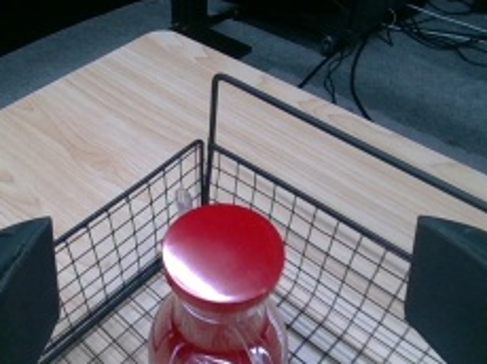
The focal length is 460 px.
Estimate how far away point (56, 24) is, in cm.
154.8
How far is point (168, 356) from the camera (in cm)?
19.2
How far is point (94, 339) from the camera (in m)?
0.265
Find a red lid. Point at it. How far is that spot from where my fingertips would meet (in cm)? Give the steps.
Where the fingertips would meet: at (224, 236), depth ≈ 11.2 cm
Red lid: at (223, 248), depth ≈ 15.9 cm
Forward = object depth − fingertip depth = 15.9 − 11.2 = 4.7 cm
Right of the fingertips ≈ 0.4 cm
Down from the fingertips ≈ 0.7 cm
Total distance = √(forward² + right² + down²) = √(4.7² + 0.4² + 0.7²) = 4.8 cm
